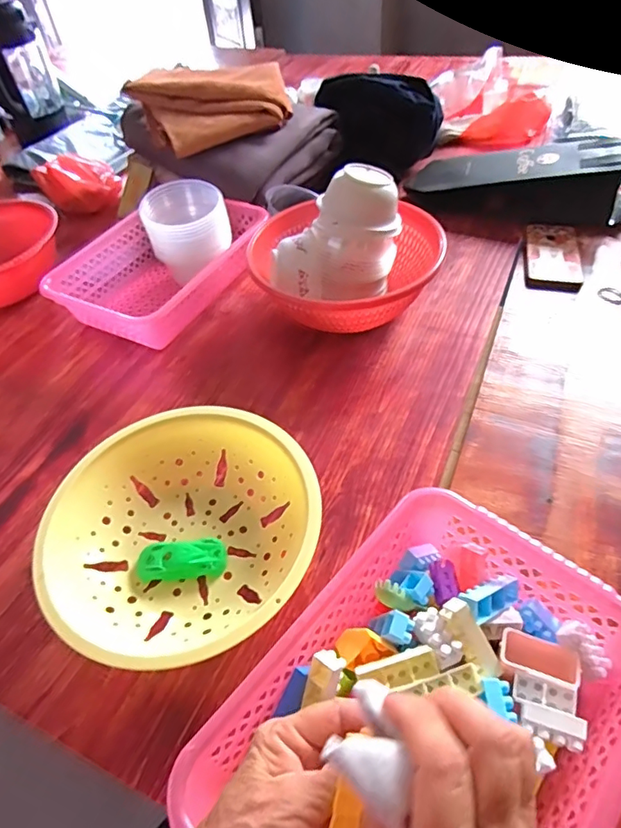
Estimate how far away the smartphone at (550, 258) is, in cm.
76.9
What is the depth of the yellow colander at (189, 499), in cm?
48.0
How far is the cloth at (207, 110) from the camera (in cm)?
87.0
